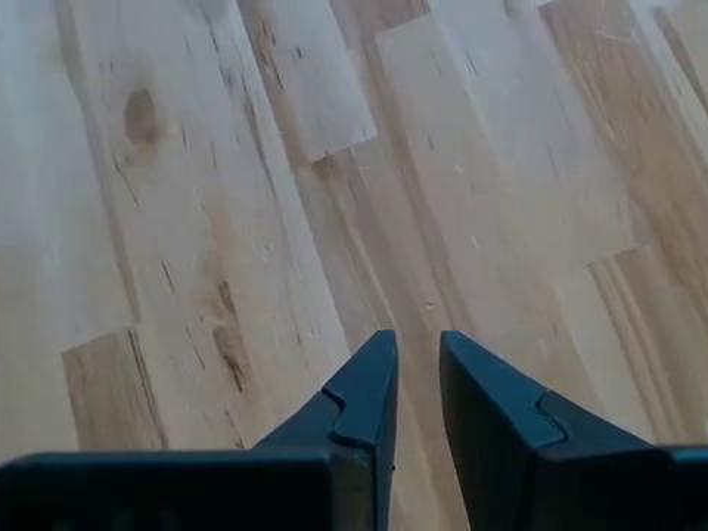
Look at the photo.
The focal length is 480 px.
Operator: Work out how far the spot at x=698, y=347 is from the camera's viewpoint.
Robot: 7 inches
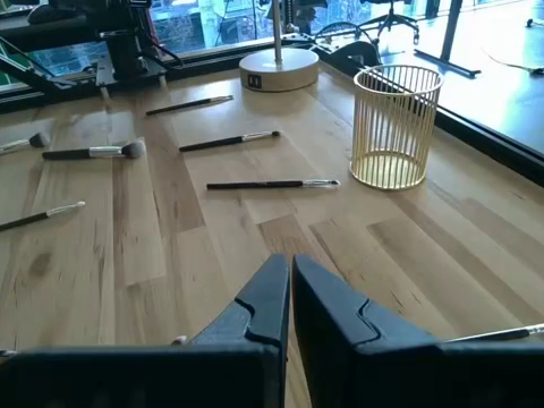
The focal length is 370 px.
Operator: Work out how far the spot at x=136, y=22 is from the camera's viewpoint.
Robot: 25 inches
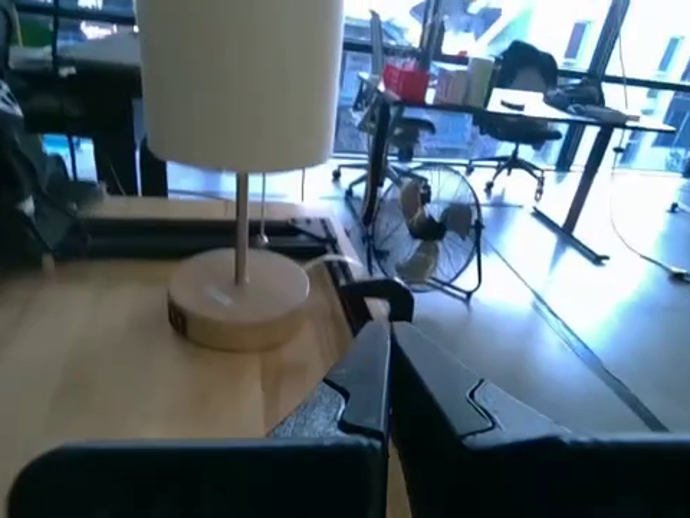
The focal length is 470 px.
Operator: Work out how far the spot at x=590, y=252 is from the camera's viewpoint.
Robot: 110 inches
